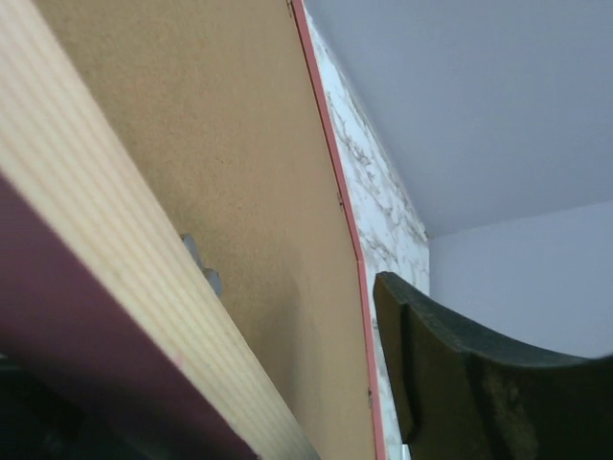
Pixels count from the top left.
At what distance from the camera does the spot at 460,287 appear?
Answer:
798 millimeters
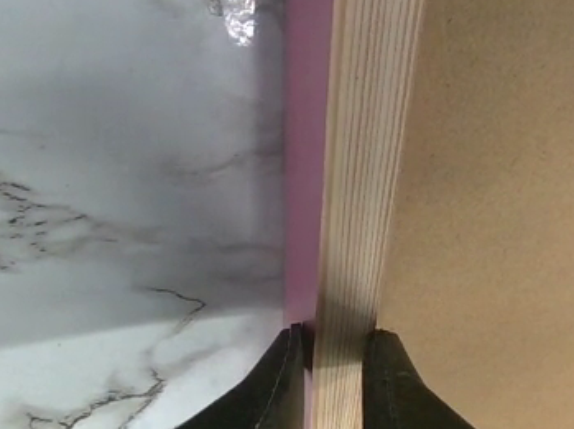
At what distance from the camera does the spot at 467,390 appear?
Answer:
195 millimeters
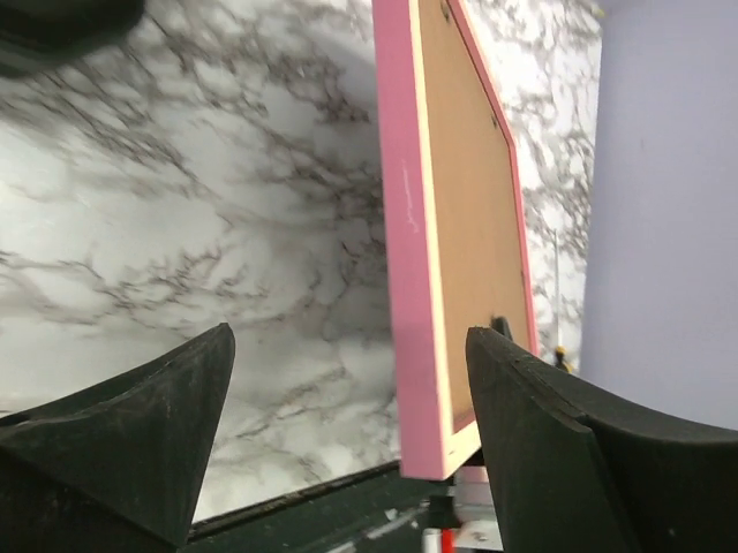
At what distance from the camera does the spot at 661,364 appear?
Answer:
775 millimeters
